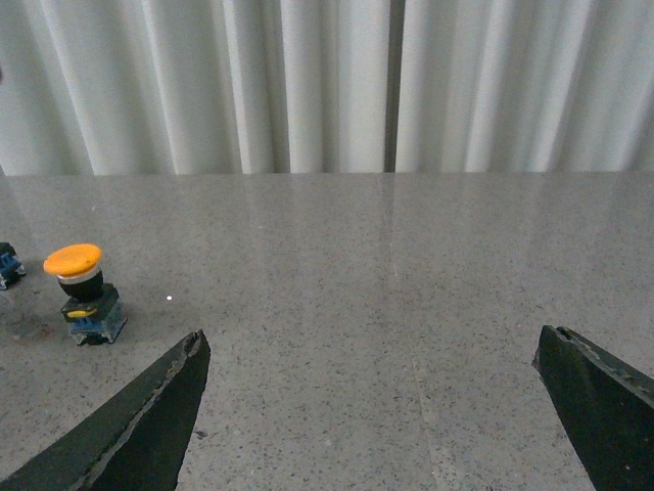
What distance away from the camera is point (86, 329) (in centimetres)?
31.8

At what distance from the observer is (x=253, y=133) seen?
659 mm

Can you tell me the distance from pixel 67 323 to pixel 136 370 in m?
0.071

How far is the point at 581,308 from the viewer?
36.2cm

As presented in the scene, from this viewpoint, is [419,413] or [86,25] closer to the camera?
[419,413]

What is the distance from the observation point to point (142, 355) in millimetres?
316

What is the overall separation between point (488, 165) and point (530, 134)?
0.263ft

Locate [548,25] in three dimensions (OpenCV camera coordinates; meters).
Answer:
(0.320, -0.326, 0.583)

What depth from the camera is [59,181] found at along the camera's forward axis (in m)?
0.651

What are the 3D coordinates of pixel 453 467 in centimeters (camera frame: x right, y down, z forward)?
(7.4, 12.7, 23.6)

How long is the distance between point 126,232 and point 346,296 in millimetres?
297

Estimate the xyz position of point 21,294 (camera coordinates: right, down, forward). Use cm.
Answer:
(-29.5, 4.2, 38.9)

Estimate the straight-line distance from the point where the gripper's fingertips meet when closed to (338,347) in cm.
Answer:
22.7

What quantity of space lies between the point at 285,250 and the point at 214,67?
14.21 inches

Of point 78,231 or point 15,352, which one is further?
point 78,231

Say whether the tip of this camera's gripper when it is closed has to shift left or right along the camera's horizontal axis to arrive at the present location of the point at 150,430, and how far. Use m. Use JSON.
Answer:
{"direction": "left", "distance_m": 0.040}

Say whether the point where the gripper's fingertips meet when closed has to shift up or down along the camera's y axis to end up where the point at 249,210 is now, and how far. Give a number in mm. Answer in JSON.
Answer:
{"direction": "up", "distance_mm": 77}

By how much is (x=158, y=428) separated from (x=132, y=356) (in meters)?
0.272

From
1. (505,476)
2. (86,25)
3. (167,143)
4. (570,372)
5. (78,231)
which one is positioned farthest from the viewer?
(167,143)

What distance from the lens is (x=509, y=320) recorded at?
348 mm

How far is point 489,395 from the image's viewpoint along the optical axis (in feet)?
0.919

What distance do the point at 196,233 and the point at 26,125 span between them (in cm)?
40.8

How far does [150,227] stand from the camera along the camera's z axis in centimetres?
50.7

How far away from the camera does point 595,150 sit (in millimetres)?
667

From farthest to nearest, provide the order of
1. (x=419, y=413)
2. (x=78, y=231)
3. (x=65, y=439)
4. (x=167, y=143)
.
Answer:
(x=167, y=143)
(x=78, y=231)
(x=419, y=413)
(x=65, y=439)

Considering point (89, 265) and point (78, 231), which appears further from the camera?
point (78, 231)

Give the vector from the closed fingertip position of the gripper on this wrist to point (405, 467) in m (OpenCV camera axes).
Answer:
(0.038, 0.105, 0.136)
